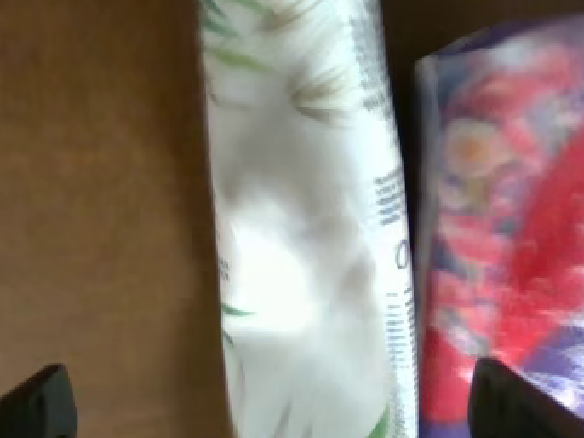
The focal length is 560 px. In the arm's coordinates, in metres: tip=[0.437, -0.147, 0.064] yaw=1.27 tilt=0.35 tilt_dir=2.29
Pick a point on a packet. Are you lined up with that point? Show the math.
Packet: pixel (305, 164)
Where the gripper would land: (241, 313)
Error right in the picture ~ 0.013 m
Error up in the picture ~ 0.036 m
Picture right, in the arm's axes = (cos(yaw), sin(yaw)) = (cos(1.27), sin(1.27)) = (0.296, 0.955)
Picture up, in the arm's axes = (-sin(yaw), cos(yaw)) = (-0.955, 0.296)
Move = error right * picture right + error up * picture up = 0.013 * (0.296, 0.955) + 0.036 * (-0.955, 0.296) = (-0.031, 0.023) m
Target = tip + move = (0.437, -0.147) + (-0.031, 0.023) = (0.406, -0.124) m
Distance to move = sqrt((-0.031)**2 + 0.023**2) = 0.039 m
Lined up (within 0.02 m)? 0.039 >= 0.02, so no
